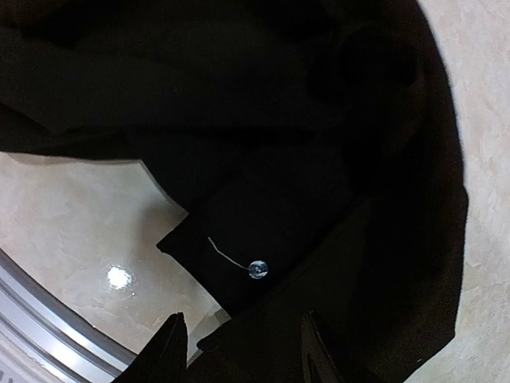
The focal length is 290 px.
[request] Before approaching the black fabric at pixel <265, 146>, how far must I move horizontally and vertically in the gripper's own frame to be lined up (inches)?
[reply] Right by 0.5 inches; up by 1.5 inches.
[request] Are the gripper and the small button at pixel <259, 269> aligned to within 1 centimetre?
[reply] No.
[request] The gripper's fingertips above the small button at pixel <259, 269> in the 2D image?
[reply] No.
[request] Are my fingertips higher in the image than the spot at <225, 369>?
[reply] Yes.
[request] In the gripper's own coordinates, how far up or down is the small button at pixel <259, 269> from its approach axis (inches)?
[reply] Down by 1.1 inches.
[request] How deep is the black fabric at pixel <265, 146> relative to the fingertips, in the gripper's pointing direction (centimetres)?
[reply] 8.5 centimetres.
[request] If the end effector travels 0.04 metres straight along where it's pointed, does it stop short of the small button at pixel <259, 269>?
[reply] Yes.
